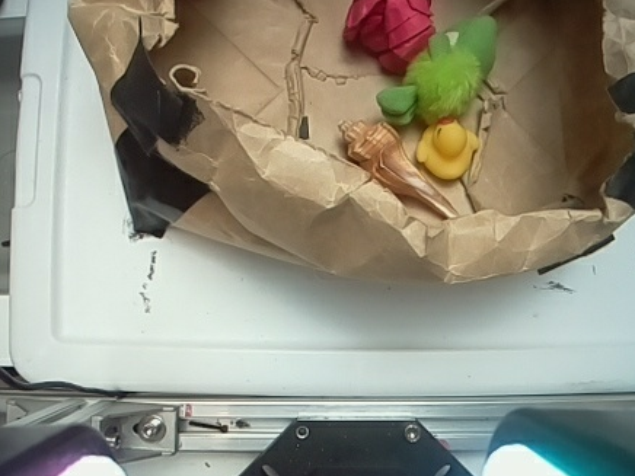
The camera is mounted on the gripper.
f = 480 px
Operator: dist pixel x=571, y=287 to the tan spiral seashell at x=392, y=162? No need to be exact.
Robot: ~131mm.
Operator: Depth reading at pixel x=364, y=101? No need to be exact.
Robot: ~301mm.
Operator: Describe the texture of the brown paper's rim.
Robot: Crumpled and creased
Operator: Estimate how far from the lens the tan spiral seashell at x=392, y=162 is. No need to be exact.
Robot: ~278mm.
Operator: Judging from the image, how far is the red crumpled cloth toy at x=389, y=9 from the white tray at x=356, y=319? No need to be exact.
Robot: ~171mm.
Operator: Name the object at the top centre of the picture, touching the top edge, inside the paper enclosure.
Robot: It is a crumpled, faceted pinkish-red object.
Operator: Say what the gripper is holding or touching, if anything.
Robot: The gripper isn't holding or touching anything.
